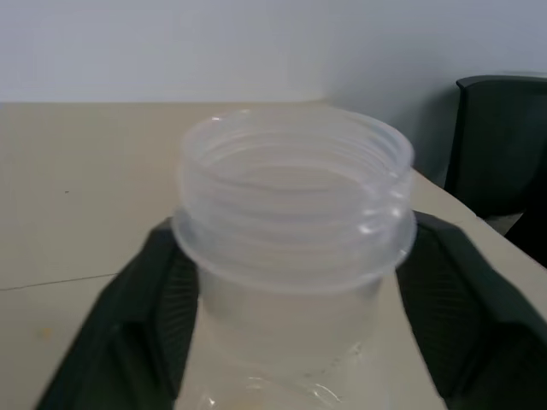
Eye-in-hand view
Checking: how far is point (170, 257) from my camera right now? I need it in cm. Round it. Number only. 7
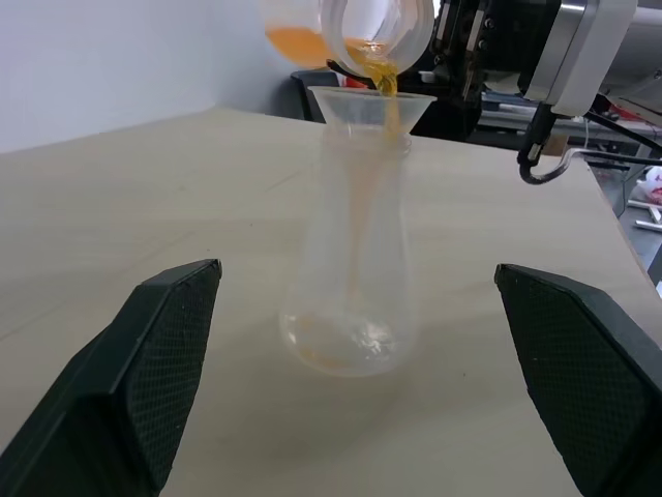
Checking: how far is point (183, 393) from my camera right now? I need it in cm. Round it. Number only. 8
